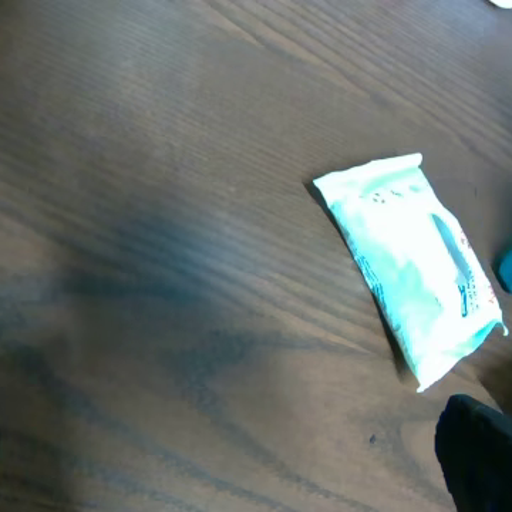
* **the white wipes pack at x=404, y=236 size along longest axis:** 116 millimetres
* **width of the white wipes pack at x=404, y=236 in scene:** 57 millimetres
